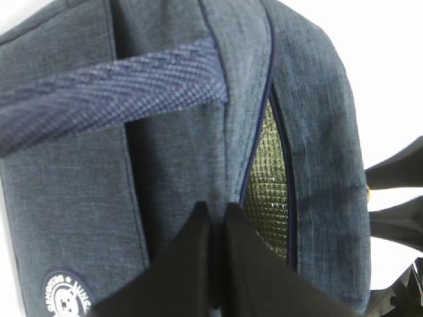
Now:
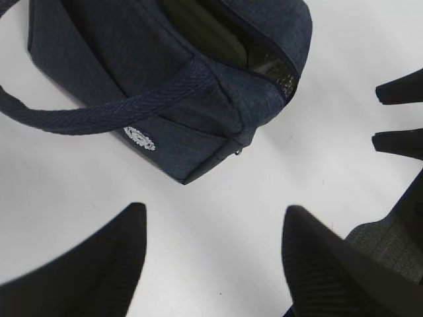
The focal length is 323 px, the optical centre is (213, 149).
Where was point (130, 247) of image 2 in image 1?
on the gripper
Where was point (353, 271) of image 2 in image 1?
on the gripper
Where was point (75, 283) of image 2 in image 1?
on the gripper
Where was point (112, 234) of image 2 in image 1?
on the gripper
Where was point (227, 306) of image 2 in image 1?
out of view
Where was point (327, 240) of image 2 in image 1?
on the gripper
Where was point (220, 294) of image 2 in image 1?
out of view
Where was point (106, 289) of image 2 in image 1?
on the gripper
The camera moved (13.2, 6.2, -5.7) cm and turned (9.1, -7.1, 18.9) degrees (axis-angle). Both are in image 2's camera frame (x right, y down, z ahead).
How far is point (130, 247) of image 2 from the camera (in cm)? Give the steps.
In image 1: it moves with the camera, so can't triangulate
Estimated depth ≈ 9.9 cm
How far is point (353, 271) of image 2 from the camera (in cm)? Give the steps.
In image 1: it moves with the camera, so can't triangulate
Estimated depth ≈ 7.5 cm
